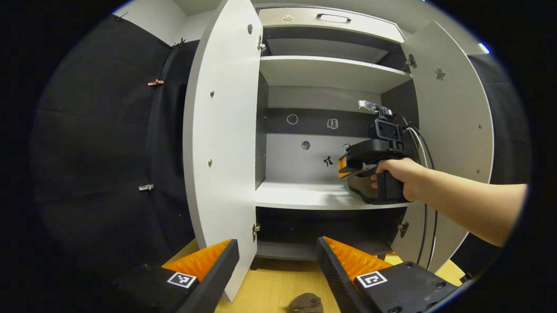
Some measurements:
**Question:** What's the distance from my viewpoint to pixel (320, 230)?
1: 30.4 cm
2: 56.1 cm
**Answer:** 2

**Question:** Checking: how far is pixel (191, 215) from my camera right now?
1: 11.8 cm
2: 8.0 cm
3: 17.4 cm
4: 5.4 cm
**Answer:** 3

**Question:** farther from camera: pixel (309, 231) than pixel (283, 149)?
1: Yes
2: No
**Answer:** 2

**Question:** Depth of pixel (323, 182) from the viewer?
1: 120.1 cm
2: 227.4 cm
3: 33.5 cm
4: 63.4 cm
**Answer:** 4

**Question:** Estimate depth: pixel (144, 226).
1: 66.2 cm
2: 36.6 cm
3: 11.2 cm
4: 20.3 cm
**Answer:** 1

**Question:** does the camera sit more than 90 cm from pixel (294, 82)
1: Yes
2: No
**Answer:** 2

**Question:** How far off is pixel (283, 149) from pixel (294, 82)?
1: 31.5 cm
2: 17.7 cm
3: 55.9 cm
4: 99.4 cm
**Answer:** 1

